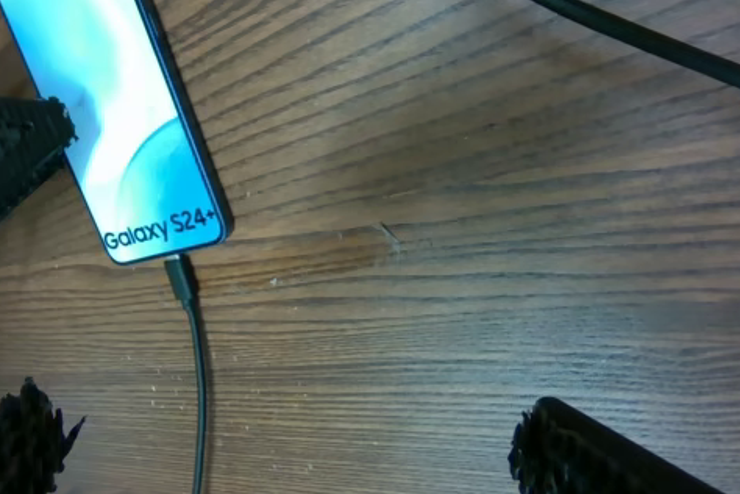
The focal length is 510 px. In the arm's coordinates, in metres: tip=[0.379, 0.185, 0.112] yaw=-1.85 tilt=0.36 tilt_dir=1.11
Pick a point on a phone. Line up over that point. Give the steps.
Phone: at (77, 5)
Where the gripper would land: (411, 224)
Error right in the picture: about -0.145 m
Error up in the picture: about 0.081 m
Picture right, in the arm's axes = (cos(yaw), sin(yaw)) = (cos(-1.85), sin(-1.85)) = (-0.276, -0.961)
Picture up, in the arm's axes = (-sin(yaw), cos(yaw)) = (0.961, -0.276)
Move = error right * picture right + error up * picture up = -0.145 * (-0.276, -0.961) + 0.081 * (0.961, -0.276) = (0.118, 0.117) m
Target = tip + move = (0.379, 0.185) + (0.118, 0.117) = (0.497, 0.302) m
Distance to move = sqrt(0.118^2 + 0.117^2) = 0.166 m
Already lined up (within 0.02 m)? 0.166 >= 0.02, so no
